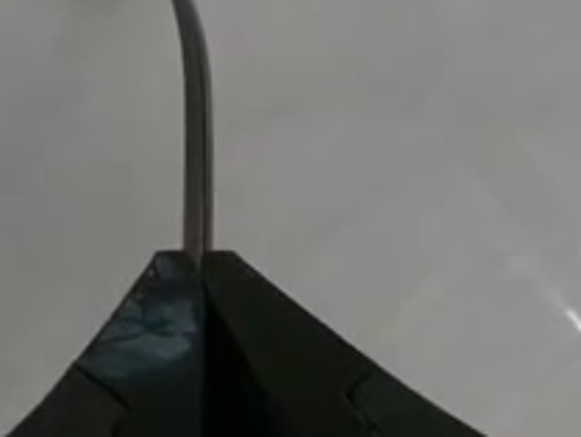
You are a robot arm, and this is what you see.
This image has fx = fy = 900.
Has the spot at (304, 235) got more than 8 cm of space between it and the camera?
yes

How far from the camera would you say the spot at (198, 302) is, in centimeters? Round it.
I'd estimate 9 cm.

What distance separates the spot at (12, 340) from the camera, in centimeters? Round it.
Around 15 cm.

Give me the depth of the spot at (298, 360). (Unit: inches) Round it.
Maybe 3 in.

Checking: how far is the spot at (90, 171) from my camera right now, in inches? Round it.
Somewhere near 6 in.

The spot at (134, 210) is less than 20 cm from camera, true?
yes

